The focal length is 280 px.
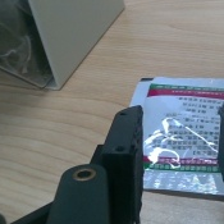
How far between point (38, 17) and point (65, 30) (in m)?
0.028

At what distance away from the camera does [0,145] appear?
20.4 centimetres

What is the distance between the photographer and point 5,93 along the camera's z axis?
0.244m

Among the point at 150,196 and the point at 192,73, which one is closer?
the point at 150,196

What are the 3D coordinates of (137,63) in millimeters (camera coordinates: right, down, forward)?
(21, -39, 222)

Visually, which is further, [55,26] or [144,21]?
[144,21]

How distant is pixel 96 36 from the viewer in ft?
0.836

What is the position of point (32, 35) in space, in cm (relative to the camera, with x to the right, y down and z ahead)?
(-5.5, -5.5, 21.0)

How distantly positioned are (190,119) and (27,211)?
104 mm

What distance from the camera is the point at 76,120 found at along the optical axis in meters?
0.198

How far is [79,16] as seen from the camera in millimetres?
233

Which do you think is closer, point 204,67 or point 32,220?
point 32,220

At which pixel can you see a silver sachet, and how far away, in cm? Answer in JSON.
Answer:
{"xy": [188, 132], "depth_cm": 15.7}

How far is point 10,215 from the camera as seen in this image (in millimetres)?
164

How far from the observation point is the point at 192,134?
0.155 metres

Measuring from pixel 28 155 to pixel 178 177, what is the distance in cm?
9.9

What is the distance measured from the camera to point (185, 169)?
0.480 ft

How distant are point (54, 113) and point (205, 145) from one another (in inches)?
4.39
